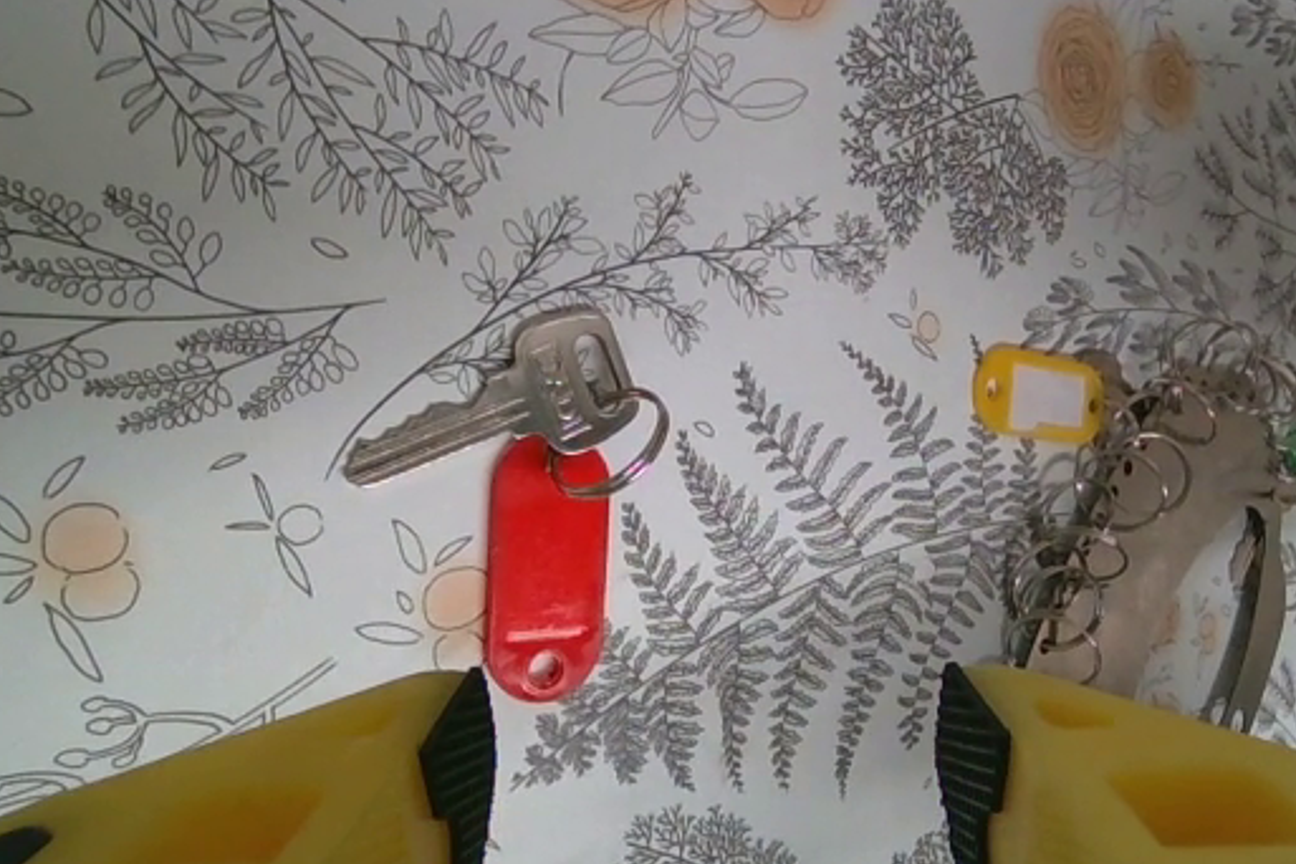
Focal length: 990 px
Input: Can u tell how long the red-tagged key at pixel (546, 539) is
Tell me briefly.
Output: Approximately 4.0 cm.
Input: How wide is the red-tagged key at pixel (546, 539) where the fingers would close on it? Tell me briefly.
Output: Around 2.2 cm across.
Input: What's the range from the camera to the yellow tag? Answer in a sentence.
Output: The depth is 25.6 cm.
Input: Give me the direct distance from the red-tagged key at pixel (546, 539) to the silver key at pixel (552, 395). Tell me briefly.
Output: Estimated: 2.6 cm.
